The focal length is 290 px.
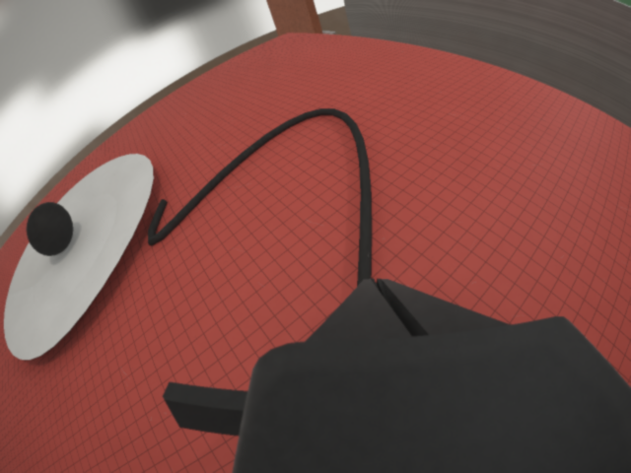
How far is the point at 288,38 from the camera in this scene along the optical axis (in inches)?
18.90

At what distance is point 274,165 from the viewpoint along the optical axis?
22.1cm

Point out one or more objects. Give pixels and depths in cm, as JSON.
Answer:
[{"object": "ball", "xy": [49, 229], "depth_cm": 20.2}, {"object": "plate", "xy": [59, 278], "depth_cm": 21.1}]

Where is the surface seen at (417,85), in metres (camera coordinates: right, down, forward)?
(0.101, -0.149, 0.253)

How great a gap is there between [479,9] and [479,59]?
0.326ft

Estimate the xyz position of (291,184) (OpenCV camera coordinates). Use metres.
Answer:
(-0.017, -0.036, 0.202)

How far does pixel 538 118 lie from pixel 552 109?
0.031m

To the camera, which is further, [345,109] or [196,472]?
[345,109]

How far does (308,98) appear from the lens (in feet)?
0.925

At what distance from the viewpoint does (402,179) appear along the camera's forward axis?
179 millimetres

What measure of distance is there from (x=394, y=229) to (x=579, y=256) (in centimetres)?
11.0

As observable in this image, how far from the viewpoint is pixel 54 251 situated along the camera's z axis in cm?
21.5

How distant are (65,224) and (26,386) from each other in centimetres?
16.5

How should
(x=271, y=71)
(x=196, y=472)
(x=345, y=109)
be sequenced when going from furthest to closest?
(x=271, y=71), (x=345, y=109), (x=196, y=472)

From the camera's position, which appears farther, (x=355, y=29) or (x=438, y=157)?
(x=355, y=29)

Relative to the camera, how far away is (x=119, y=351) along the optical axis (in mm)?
151

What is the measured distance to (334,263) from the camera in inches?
6.10

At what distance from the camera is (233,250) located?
0.178 metres
